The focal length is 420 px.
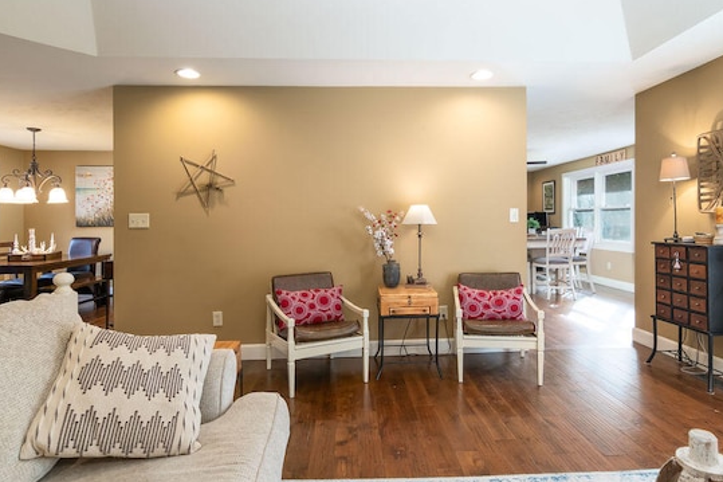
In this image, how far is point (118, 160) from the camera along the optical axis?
11.5ft

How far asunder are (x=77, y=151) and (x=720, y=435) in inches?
313

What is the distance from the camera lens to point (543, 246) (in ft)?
20.0

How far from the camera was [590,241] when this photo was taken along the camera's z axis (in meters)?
6.73

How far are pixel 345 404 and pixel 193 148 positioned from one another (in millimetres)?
2402

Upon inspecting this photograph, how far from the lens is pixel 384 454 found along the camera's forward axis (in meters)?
2.07

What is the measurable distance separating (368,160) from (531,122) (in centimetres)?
248

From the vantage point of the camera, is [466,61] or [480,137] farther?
[480,137]

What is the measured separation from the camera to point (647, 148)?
3.68 m

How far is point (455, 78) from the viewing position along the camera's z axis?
3.31 metres

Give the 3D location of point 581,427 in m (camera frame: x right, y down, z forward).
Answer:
(1.23, 1.04, 2.30)

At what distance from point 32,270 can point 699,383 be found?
5.43 metres

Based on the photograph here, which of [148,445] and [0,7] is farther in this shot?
[0,7]

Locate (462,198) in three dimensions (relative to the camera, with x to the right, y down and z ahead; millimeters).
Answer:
(877, -374, 3580)

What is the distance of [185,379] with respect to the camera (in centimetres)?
137

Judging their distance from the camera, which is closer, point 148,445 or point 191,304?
point 148,445

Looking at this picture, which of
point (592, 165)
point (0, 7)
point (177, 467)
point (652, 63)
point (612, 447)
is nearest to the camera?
point (177, 467)

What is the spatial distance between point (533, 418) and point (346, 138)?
249 centimetres

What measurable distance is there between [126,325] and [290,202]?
172cm

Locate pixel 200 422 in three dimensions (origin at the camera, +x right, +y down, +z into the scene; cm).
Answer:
(-53, 60, 139)

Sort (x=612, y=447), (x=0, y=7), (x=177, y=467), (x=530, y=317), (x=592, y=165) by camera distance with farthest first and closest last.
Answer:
(x=592, y=165) → (x=530, y=317) → (x=0, y=7) → (x=612, y=447) → (x=177, y=467)

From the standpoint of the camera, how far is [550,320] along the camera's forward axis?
469cm

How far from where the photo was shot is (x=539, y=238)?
6.94m
